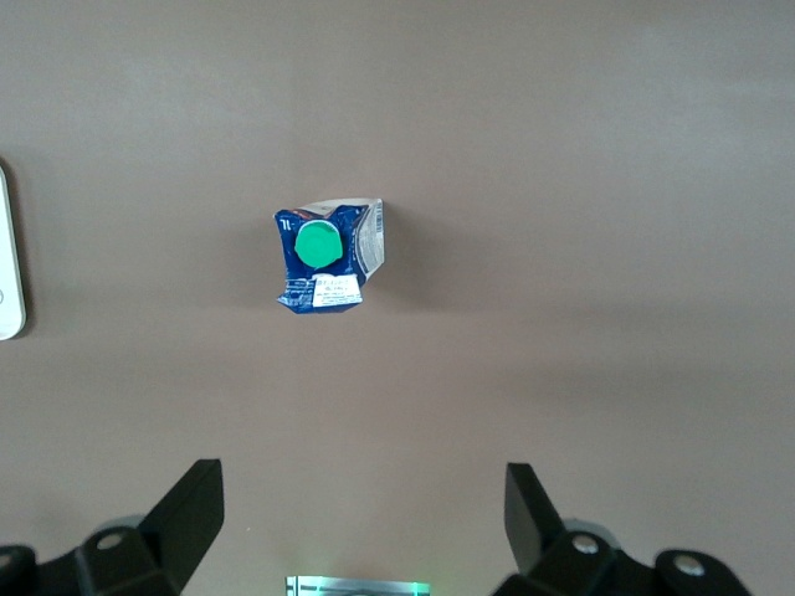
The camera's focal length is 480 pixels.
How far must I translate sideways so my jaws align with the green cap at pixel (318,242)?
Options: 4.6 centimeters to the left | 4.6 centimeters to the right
4.6 centimeters to the left
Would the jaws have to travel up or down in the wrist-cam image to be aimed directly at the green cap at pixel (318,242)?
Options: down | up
up
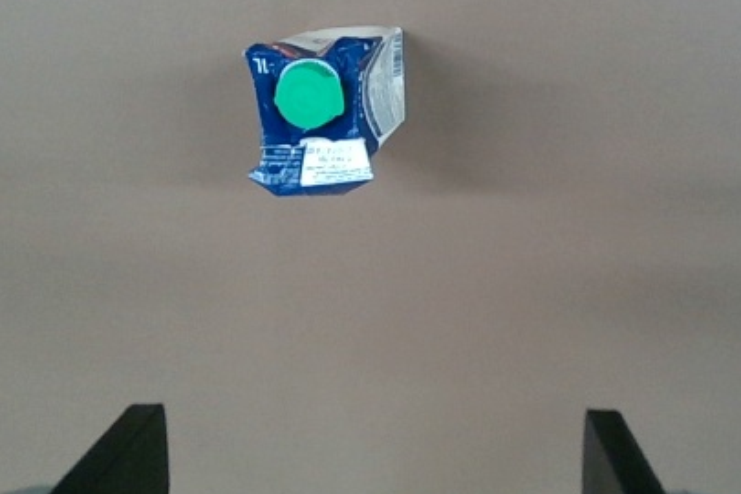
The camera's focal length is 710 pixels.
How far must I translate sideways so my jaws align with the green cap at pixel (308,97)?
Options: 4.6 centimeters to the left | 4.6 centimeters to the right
4.6 centimeters to the left
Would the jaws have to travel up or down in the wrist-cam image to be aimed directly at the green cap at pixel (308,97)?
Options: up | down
up
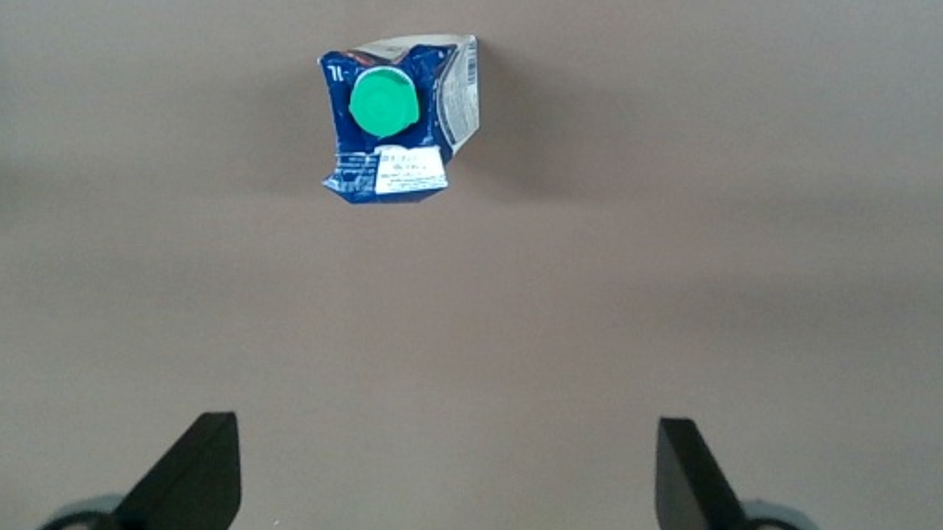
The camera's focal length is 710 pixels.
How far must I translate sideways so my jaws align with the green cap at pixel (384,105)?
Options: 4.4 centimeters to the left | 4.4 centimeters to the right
4.4 centimeters to the left
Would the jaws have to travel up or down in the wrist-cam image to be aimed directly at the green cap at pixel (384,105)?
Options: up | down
up
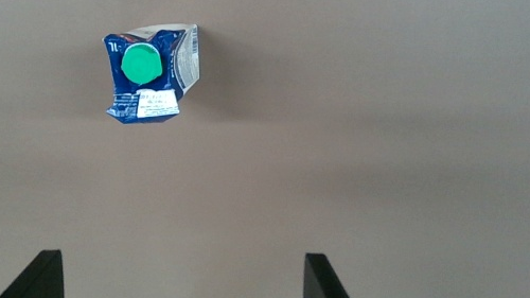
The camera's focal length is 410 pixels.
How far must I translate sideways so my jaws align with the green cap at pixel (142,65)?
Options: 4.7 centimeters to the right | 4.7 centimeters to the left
4.7 centimeters to the left
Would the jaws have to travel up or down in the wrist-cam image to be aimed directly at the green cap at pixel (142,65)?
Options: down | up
up
